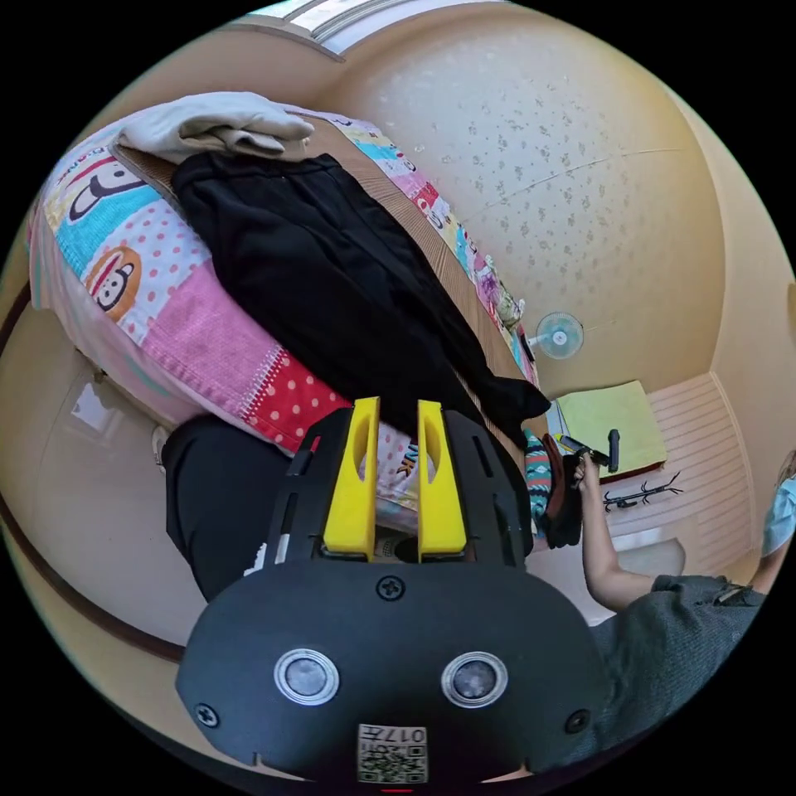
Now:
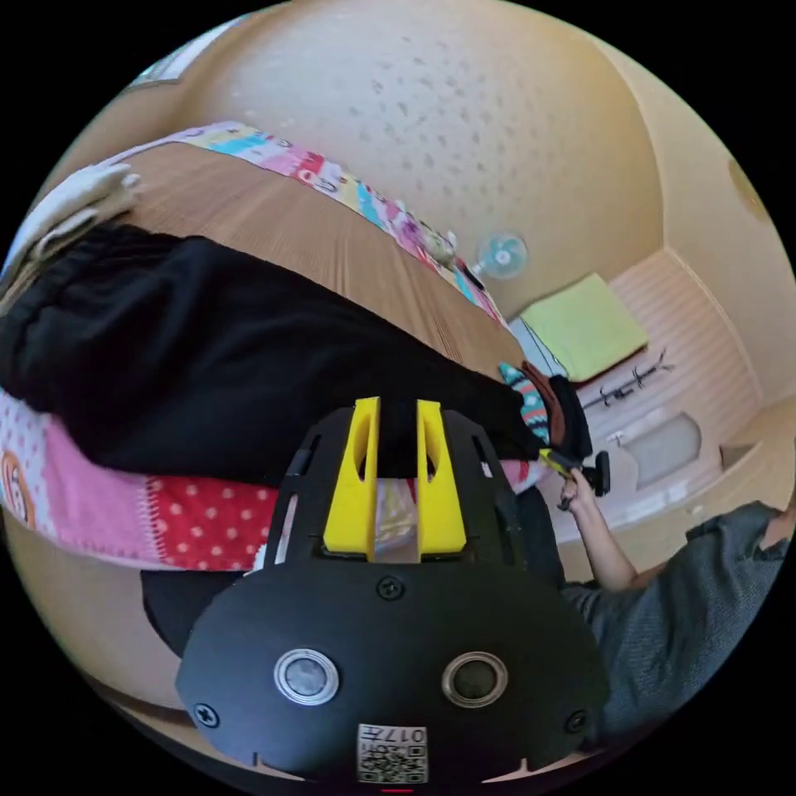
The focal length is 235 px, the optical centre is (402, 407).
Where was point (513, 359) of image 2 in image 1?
[537, 429]
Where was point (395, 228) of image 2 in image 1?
[477, 279]
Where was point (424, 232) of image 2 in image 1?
[500, 291]
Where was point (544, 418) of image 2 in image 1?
[547, 488]
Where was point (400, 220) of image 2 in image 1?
[483, 274]
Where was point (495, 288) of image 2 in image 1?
[543, 364]
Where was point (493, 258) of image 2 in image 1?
[551, 336]
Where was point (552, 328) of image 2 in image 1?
[581, 420]
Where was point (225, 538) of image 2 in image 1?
[293, 434]
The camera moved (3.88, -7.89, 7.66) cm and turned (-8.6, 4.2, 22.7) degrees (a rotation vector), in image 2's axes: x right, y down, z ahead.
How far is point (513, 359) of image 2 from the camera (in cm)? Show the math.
Same point in image 1: (537, 429)
Lens distortion: too large to triangulate
Depth ≈ 122.2 cm
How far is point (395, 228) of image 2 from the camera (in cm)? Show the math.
Same point in image 1: (477, 279)
Lens distortion: too large to triangulate
Depth ≈ 108.3 cm
